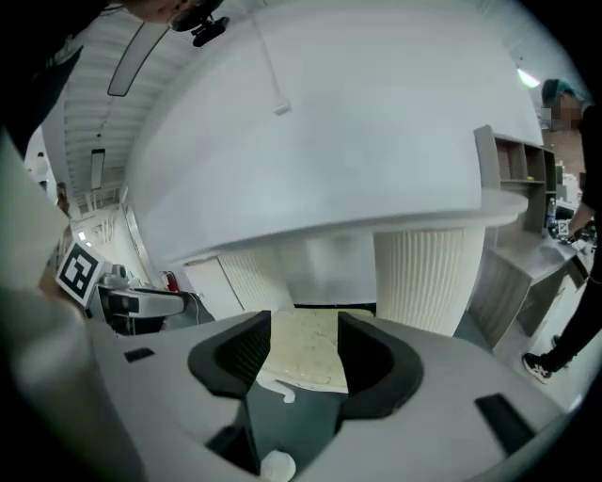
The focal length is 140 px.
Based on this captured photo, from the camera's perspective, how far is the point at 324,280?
92.5 centimetres

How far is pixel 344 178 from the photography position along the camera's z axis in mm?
722
